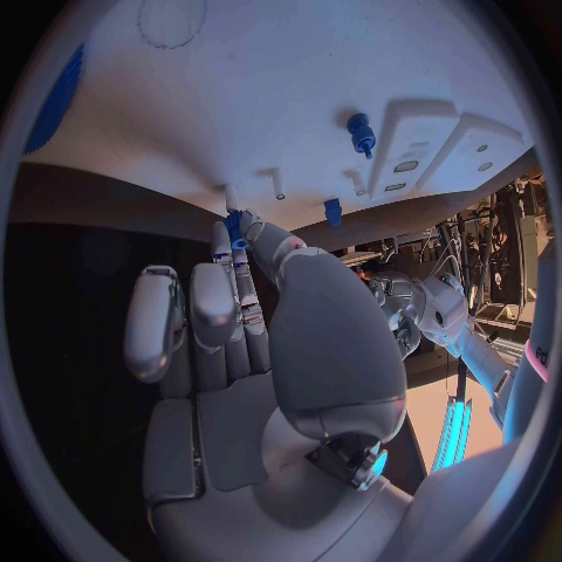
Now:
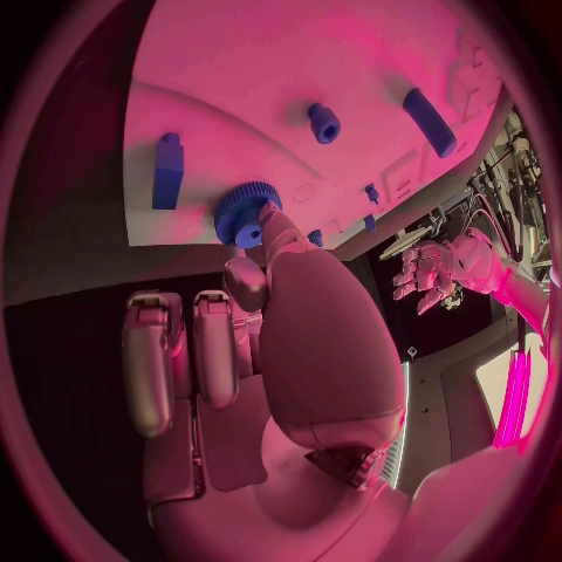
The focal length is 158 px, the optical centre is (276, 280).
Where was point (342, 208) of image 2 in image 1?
[291, 148]
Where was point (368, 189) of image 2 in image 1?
[355, 122]
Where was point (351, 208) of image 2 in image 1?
[310, 163]
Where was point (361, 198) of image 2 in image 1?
[333, 145]
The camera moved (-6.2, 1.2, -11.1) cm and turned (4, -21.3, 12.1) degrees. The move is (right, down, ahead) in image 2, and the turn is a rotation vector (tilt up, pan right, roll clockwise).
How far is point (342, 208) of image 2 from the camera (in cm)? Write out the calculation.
Match in image 1: (291, 148)
Lens distortion: too large to triangulate
Depth by eye ≈ 19.8 cm
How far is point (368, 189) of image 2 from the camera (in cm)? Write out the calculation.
Match in image 1: (355, 122)
Lens distortion: too large to triangulate
Depth by eye ≈ 16.5 cm
